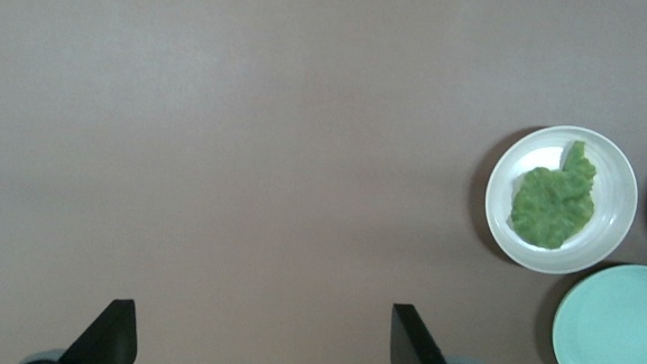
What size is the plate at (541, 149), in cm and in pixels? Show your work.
True size ≈ 19.7 cm
Edges: (506, 254), (615, 145)
Size in the image = √((615 - 506)² + (254 - 145)²) = 154 px
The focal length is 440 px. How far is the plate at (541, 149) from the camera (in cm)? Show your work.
Distance = focal length × true size / size in the image = 440 × 19.7 / 154 = 56.3 cm
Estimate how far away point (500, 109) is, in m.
0.583
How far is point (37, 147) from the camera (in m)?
0.608
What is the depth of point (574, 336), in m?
0.600
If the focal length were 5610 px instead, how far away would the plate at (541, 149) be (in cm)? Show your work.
Distance = focal length × true size / size in the image = 5610 × 19.7 / 154 = 717.6 cm
